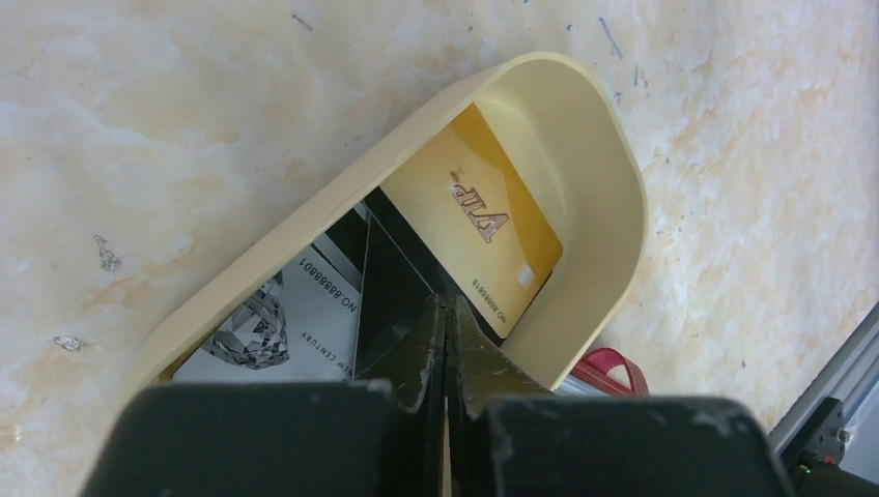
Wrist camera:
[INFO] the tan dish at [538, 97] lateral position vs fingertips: 3.5 centimetres right.
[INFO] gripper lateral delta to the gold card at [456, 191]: 0.4 centimetres right.
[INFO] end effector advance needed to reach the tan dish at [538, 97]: 7.4 centimetres.
